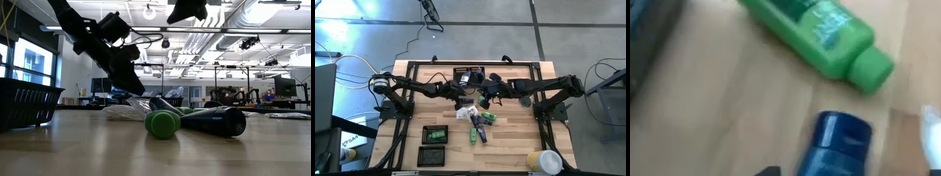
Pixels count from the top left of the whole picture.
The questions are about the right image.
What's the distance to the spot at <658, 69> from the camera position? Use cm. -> Approximately 20.1 cm
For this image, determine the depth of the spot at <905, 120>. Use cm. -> Approximately 19.2 cm
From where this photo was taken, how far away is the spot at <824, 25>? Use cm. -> Approximately 19.1 cm
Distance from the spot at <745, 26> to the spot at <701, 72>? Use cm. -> Approximately 4.1 cm
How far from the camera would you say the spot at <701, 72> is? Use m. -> Approximately 0.202 m
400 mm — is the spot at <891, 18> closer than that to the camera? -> Yes
